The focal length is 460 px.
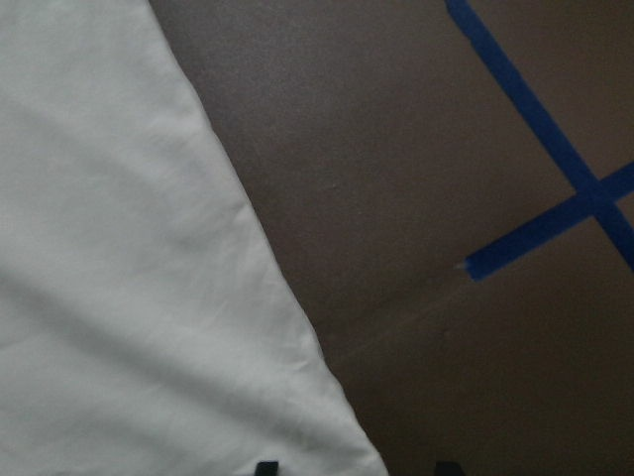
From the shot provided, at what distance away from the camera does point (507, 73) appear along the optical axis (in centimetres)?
19.5

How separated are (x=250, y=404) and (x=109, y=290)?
7.1 cm

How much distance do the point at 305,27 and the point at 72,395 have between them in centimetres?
17.9

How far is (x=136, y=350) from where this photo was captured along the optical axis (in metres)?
0.17

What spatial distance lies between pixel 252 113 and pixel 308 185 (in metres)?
0.04

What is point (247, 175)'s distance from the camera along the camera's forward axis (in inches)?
7.53

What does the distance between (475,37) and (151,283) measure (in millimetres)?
172

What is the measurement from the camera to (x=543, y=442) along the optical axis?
163mm

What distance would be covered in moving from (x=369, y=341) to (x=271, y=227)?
0.194 ft

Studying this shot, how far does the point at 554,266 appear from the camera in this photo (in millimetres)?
177

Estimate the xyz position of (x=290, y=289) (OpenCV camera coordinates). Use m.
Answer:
(-0.011, 0.021, 0.180)

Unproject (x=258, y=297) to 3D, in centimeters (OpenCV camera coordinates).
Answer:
(-2.3, 2.3, 17.7)

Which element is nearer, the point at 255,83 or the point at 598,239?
the point at 598,239

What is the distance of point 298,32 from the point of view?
20.5 centimetres

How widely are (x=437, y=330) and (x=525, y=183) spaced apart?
0.07 m

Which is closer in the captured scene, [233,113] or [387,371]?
[387,371]

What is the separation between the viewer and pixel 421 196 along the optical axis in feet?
0.61

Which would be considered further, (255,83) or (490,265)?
(255,83)

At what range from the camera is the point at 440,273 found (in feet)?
0.58

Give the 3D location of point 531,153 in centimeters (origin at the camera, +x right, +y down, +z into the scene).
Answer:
(8.7, -3.4, 18.7)

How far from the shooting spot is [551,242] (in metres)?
0.18
